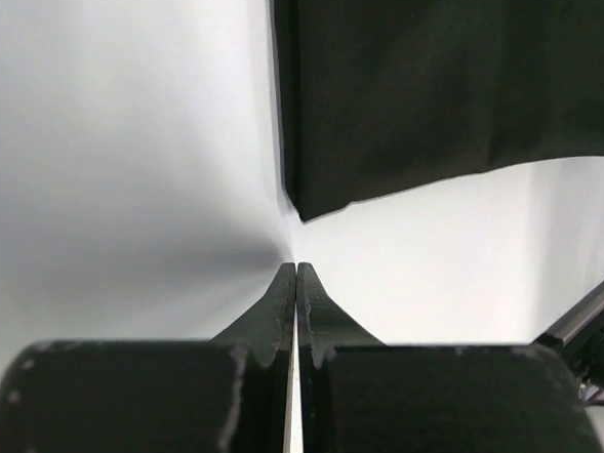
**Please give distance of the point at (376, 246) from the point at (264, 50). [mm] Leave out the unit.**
99

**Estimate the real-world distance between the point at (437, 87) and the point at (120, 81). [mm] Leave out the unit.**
133

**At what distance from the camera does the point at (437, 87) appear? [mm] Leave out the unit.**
178

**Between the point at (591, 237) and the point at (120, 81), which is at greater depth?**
point at (591, 237)

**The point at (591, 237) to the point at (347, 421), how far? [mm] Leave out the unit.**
431

